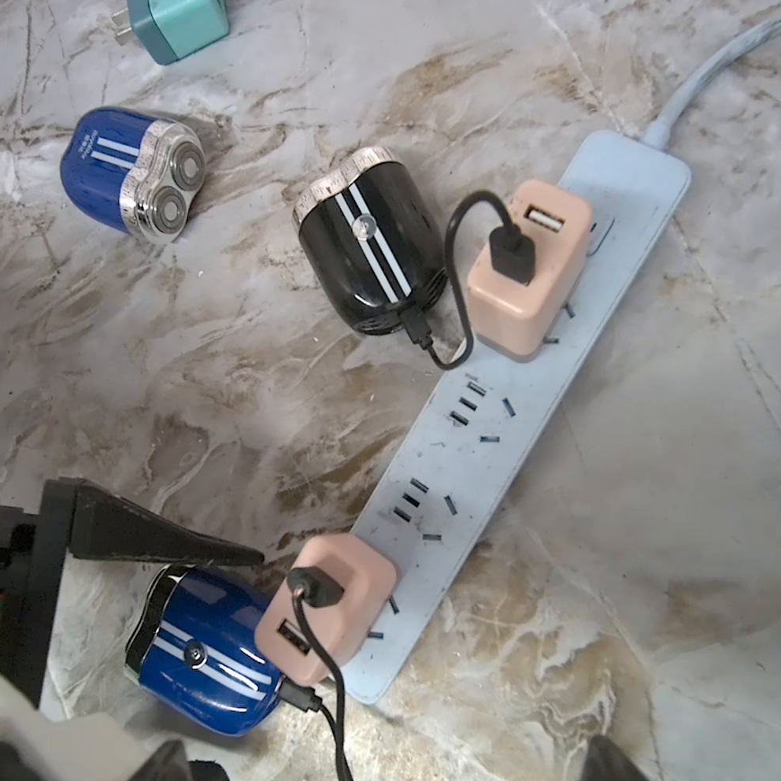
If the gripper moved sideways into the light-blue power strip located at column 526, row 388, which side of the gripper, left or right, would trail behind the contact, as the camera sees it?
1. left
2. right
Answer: 1.
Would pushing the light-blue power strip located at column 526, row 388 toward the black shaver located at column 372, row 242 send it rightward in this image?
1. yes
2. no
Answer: 2.
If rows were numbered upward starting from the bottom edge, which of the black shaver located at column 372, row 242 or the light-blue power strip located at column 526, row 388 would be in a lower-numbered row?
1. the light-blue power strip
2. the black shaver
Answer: 1.
